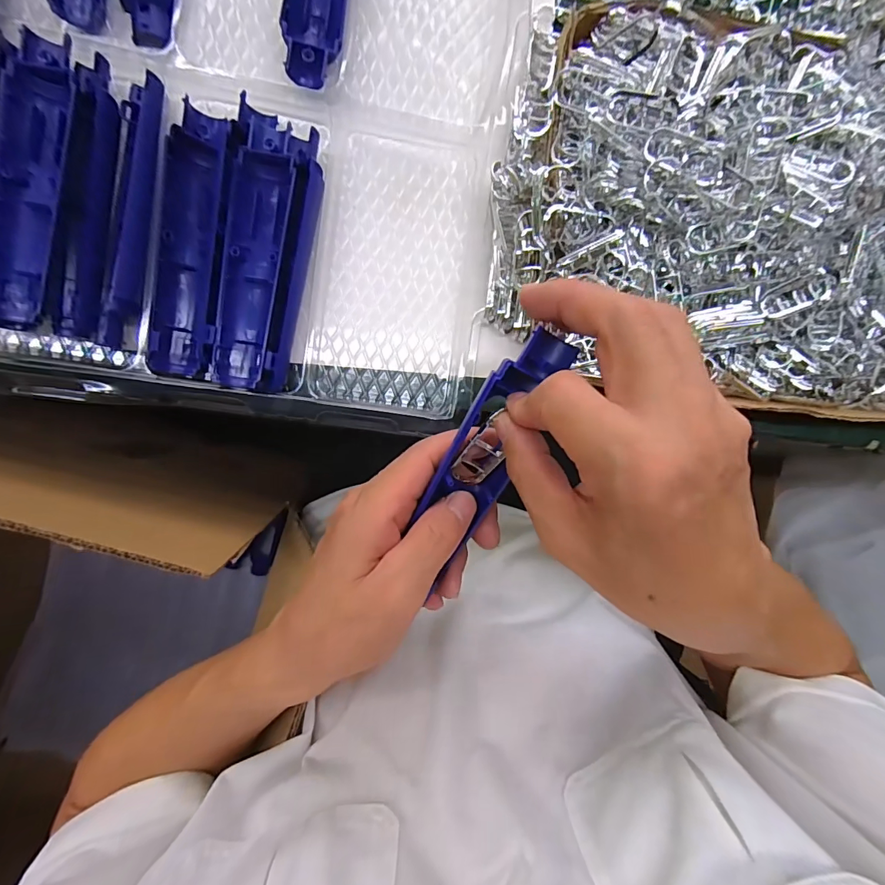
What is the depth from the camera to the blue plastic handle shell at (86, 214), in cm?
27.3
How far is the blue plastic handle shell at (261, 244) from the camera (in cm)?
29.3
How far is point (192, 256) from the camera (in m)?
0.27
